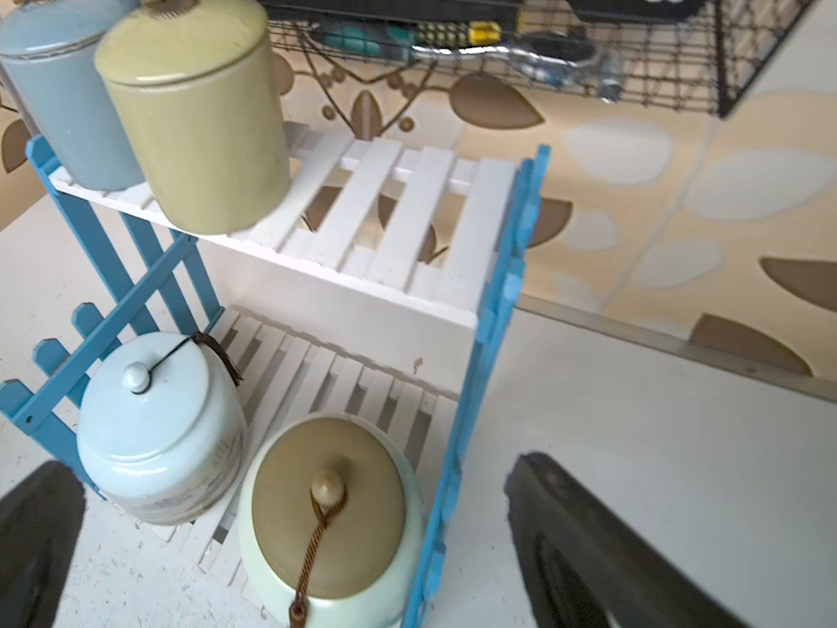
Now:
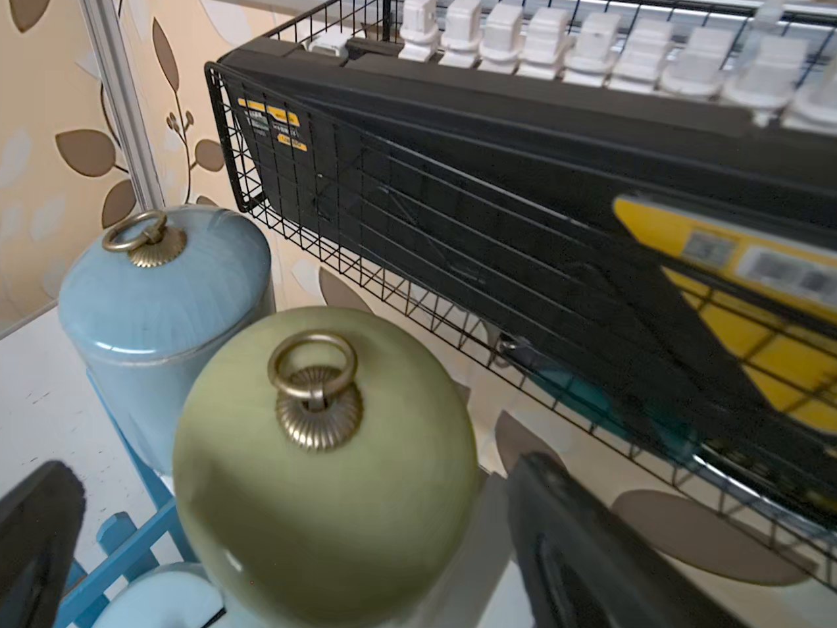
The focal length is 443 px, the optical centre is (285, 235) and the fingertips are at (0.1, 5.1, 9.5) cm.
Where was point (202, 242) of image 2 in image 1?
out of view
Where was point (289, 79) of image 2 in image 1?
out of view
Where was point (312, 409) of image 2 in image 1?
[167, 2]
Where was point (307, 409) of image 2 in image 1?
[165, 5]
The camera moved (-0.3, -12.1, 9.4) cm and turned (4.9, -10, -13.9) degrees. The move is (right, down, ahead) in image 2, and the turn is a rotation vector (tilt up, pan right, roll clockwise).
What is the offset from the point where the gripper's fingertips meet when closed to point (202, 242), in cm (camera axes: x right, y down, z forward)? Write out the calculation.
In image 1: out of view, so can't triangulate
Depth ≈ 16.7 cm
Right of the camera = (x − centre x) × depth / focal length = (202 − 285) × 16.7 / 443 = -3.1 cm
Down from the camera = (y − centre y) × depth / focal length = (242 − 235) × 16.7 / 443 = 0.3 cm
From the fingertips = (right, down, depth) − fingertips = (-3.1, 0.3, 16.7) − (0.1, 5.1, 9.5) = (-3.2, -4.8, 7.2) cm
Would closing now pinch that exact spot? no
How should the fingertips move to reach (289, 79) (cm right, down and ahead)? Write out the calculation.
In image 1: out of view, so can't triangulate
Depth ≈ 17.4 cm
Right of the camera ≈ 0.1 cm
Down from the camera ≈ -5.7 cm
From the fingertips = (right, down, depth) − fingertips = (0.1, -5.7, 17.4) − (0.1, 5.1, 9.5) = (0.0, -10.8, 7.9) cm
Would closing now pinch that exact spot? no
